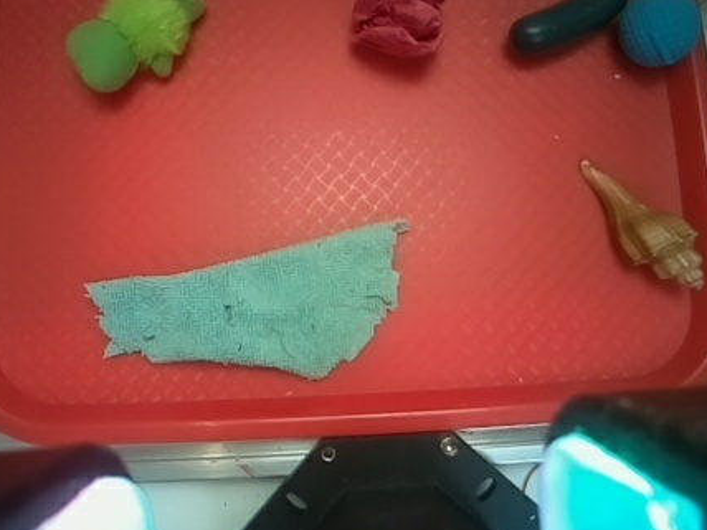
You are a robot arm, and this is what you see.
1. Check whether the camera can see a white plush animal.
nope
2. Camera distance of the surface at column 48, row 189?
11.4 inches
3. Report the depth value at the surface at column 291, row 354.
11.0 inches
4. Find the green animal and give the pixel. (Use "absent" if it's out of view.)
column 132, row 33
